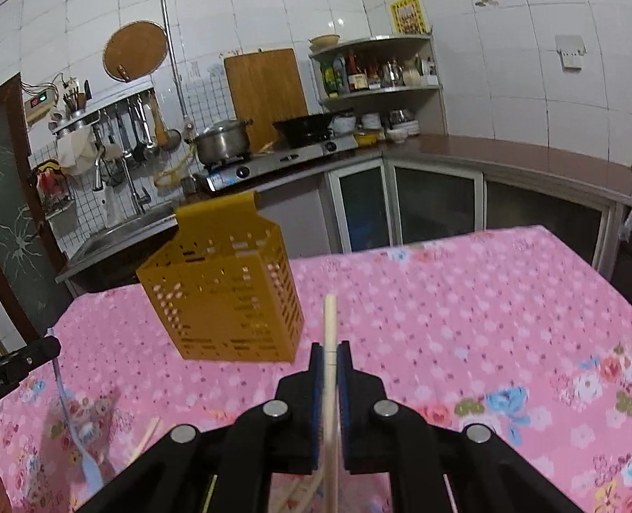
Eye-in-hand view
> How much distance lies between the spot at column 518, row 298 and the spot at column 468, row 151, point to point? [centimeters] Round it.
98cm
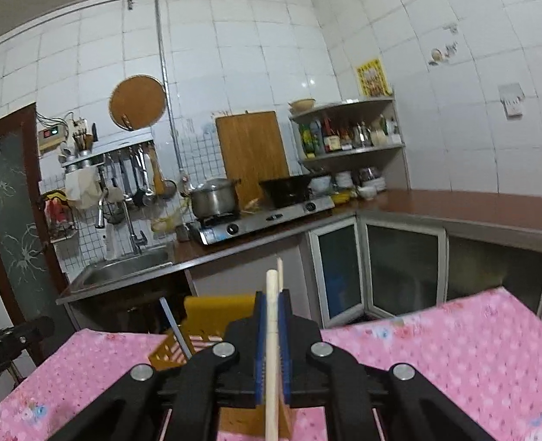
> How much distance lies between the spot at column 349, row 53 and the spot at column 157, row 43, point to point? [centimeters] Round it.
141cm
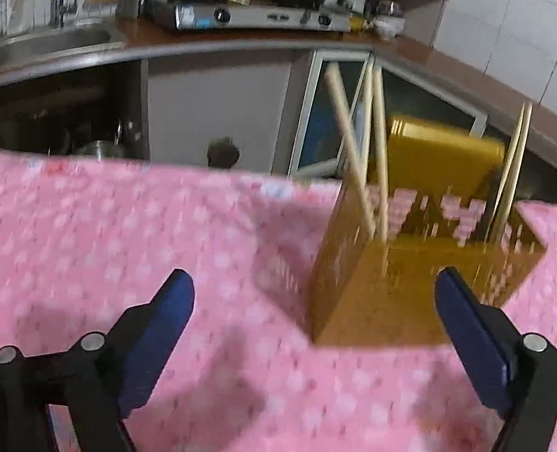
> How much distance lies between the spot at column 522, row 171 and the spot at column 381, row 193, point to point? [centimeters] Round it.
107cm
